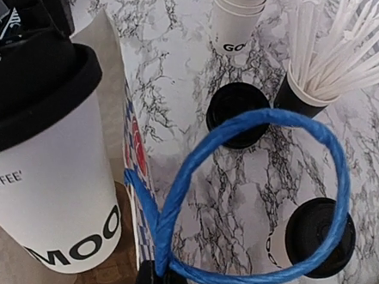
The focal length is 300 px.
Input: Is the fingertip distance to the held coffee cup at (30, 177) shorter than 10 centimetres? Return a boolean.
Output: true
